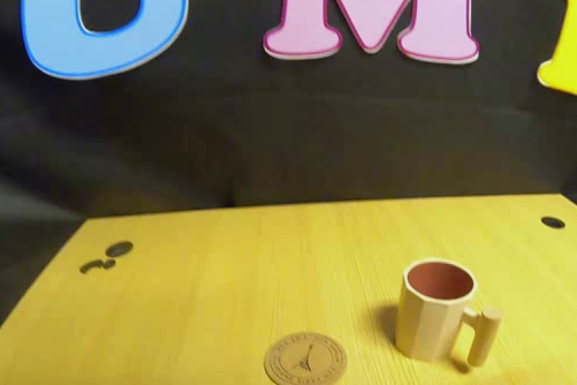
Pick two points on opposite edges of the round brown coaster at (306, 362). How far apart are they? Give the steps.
Actual size ≈ 9.1 cm
Opposite edges: (264, 361), (347, 361)
Size in pixels = 347 - 264 = 83 px
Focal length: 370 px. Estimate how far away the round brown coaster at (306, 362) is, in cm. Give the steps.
Distance = focal length · actual size / size in pixels = 370 · 9.1 / 83 = 40.6 cm
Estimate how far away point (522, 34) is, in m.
0.487
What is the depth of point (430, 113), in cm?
59.5
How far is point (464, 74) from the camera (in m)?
0.543
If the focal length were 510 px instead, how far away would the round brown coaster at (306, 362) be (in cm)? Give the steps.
Distance = focal length · actual size / size in pixels = 510 · 9.1 / 83 = 55.9 cm
